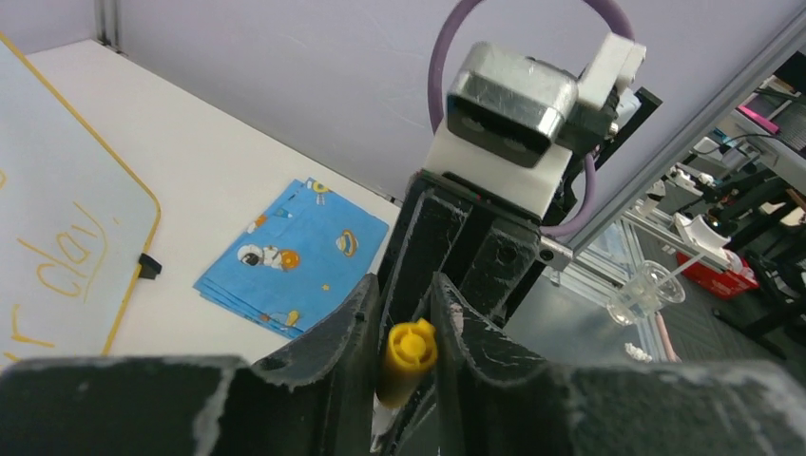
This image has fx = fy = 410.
<question>how much further does the gripper need to advance to be level with the whiteboard at [79, 209]
Tell me briefly.</question>
<answer>About 198 mm, forward only.</answer>
<question>is the whiteboard at [79, 209] left of the jaws</question>
<answer>Yes</answer>
<question>How far are the gripper fingertips from the yellow marker at [410, 360]? Tell me briefly.</question>
<answer>Looks like 45 mm.</answer>
